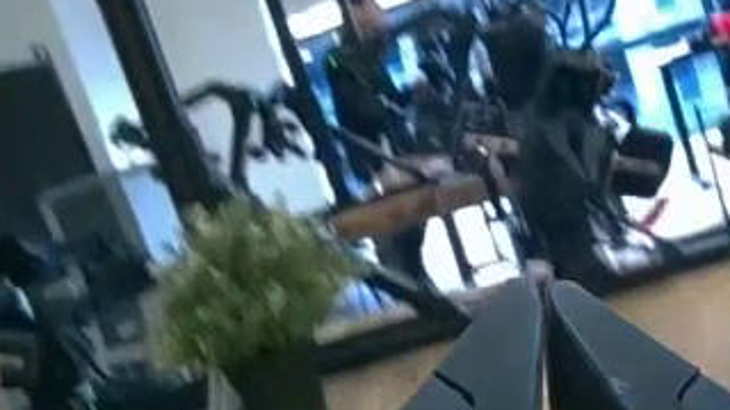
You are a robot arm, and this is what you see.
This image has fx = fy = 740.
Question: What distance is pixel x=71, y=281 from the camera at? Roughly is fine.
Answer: Roughly 94 centimeters from the viewpoint.

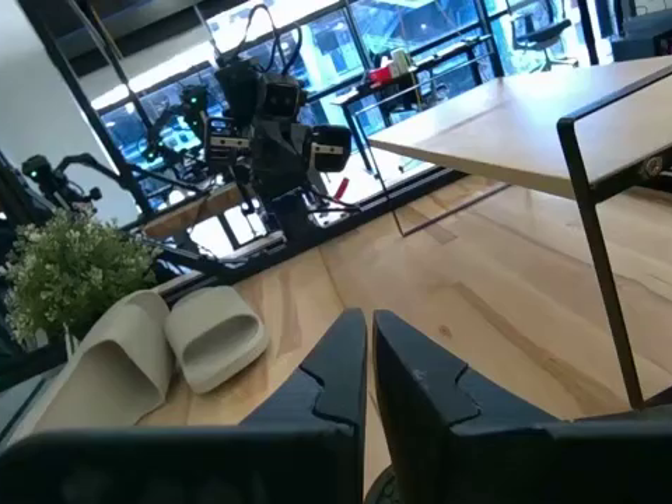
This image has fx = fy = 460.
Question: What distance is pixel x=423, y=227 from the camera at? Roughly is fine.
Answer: Roughly 65 centimeters from the viewpoint.

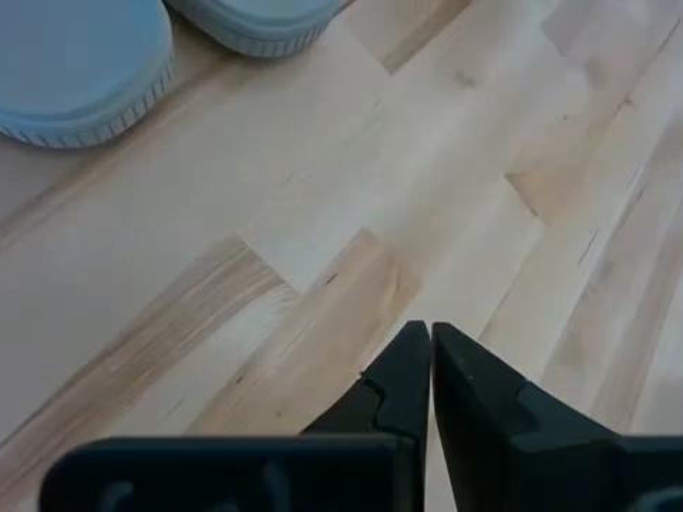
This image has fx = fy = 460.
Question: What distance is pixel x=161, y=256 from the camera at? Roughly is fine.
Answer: Roughly 20 centimeters from the viewpoint.

